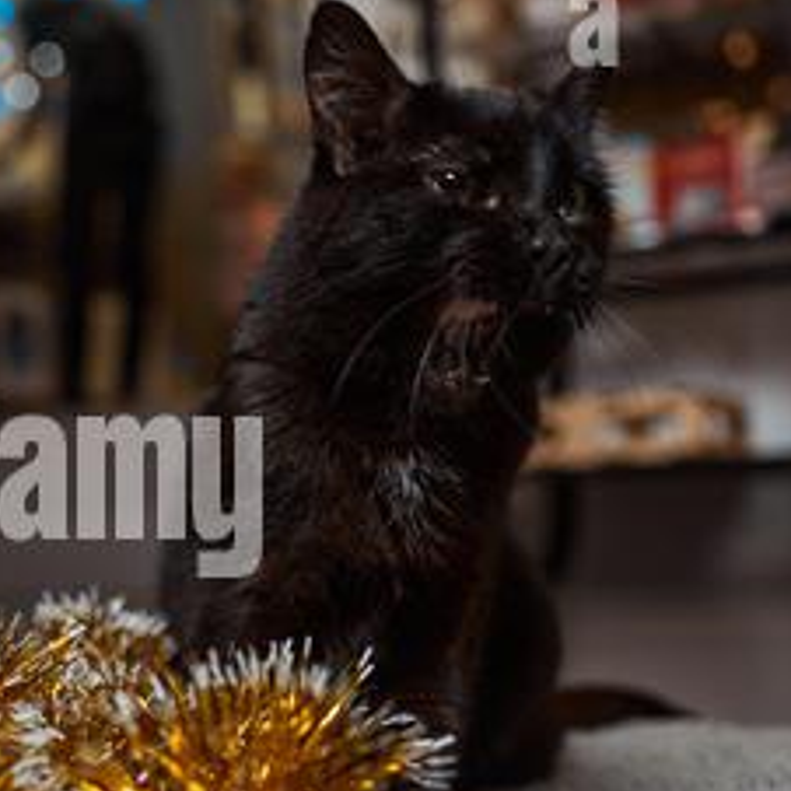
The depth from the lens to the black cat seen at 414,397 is 1.005 meters.
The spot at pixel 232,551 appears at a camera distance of 1.043 meters.
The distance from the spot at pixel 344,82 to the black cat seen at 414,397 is 0.147 meters.
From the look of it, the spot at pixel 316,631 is 1.035 meters from the camera.
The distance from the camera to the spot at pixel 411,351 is 1.003 meters.
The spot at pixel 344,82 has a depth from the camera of 1.018 meters.
